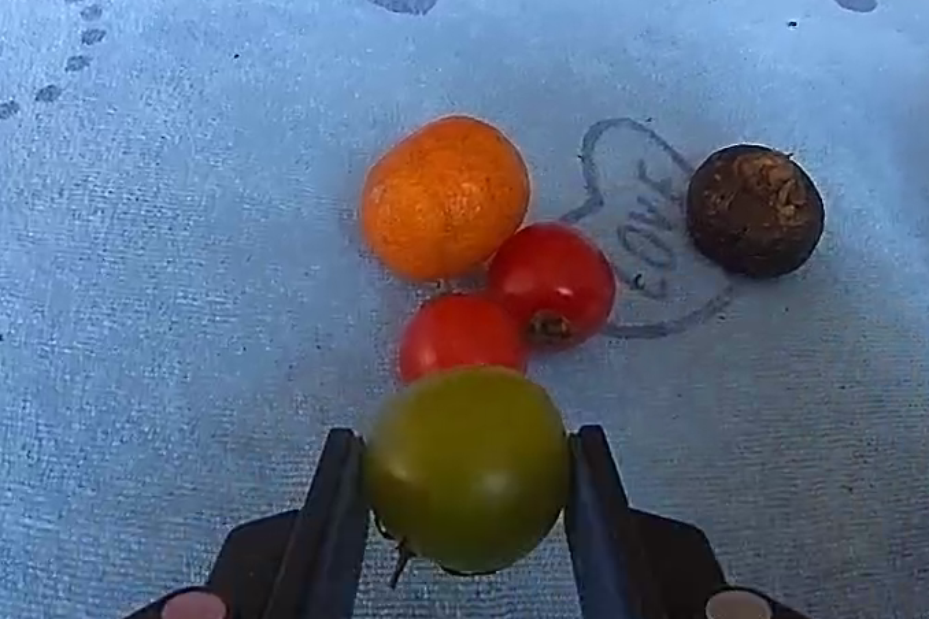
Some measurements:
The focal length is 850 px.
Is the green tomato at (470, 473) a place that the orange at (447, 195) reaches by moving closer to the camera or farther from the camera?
Closer.

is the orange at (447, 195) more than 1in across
Yes.

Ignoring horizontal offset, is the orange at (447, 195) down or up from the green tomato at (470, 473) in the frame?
Up.

